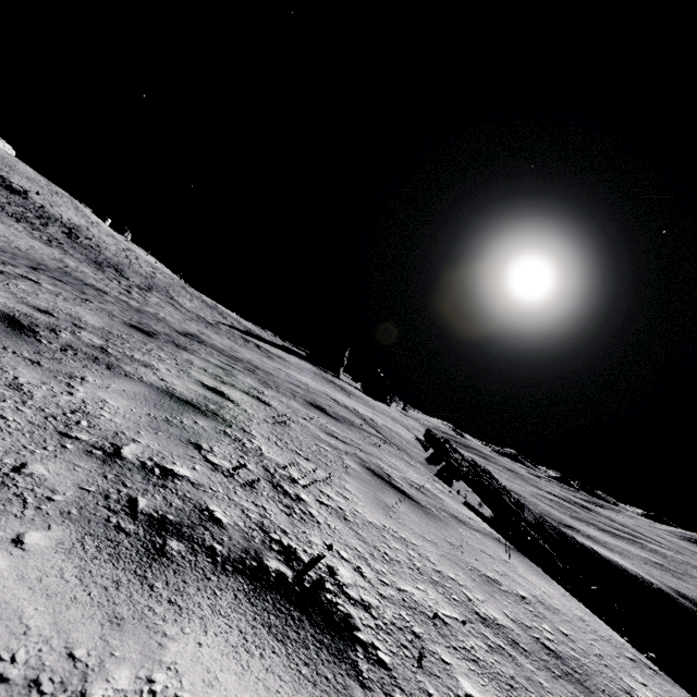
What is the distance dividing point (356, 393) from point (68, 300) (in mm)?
30438

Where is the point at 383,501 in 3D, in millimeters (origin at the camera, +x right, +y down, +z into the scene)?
(343, 1481, 3373)

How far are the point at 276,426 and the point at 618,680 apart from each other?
3386 millimetres

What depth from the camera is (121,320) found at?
280 inches

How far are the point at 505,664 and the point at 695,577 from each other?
4285 inches

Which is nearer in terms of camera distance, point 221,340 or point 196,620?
point 196,620

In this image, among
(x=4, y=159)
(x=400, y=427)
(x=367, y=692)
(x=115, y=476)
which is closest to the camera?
(x=367, y=692)

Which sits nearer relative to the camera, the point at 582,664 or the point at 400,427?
the point at 582,664

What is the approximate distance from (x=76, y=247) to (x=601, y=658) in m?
40.3

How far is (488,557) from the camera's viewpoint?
3361mm

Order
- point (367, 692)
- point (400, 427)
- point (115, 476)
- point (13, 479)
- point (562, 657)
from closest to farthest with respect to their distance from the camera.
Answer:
point (367, 692)
point (13, 479)
point (115, 476)
point (562, 657)
point (400, 427)

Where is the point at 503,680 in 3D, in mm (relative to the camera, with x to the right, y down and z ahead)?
(676, 1445, 1519)

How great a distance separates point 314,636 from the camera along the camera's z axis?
112 centimetres

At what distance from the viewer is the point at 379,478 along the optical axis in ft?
13.7

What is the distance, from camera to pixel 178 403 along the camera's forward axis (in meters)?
2.92

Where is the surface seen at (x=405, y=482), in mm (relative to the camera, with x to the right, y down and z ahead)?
(773, 1818, 4711)

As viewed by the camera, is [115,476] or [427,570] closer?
[115,476]

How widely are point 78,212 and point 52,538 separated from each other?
70.4 m

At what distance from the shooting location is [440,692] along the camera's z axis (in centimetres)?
121

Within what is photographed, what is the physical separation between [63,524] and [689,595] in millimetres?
82682

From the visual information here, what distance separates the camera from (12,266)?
797 cm

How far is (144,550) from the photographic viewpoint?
3.59 feet

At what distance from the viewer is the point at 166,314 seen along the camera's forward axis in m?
19.0
